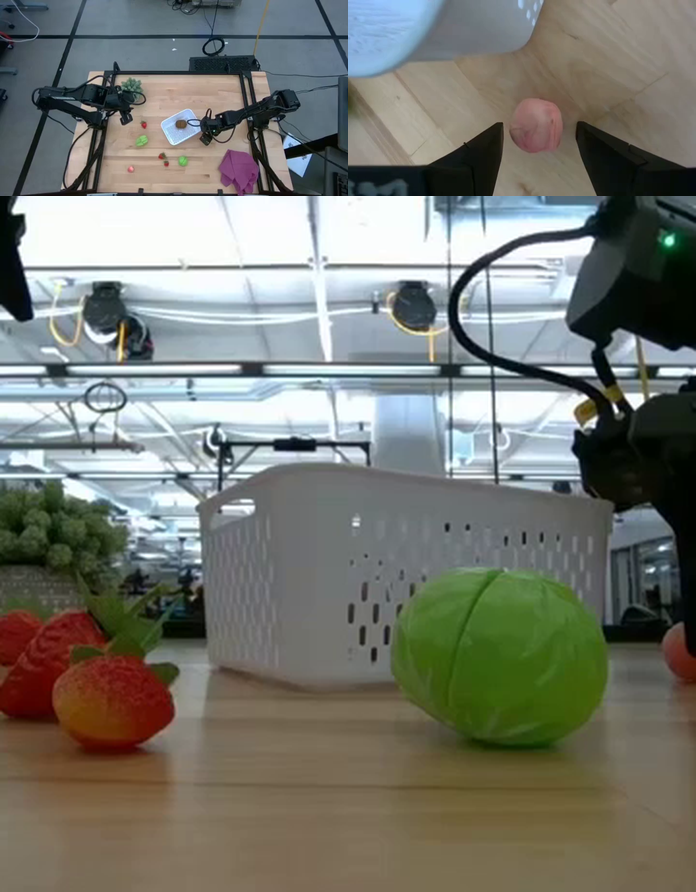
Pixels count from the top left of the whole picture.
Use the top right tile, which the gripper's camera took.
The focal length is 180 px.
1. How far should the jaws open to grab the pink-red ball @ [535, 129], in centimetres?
3.1 centimetres or so.
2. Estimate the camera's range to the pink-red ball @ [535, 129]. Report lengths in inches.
The depth is 3.9 inches.
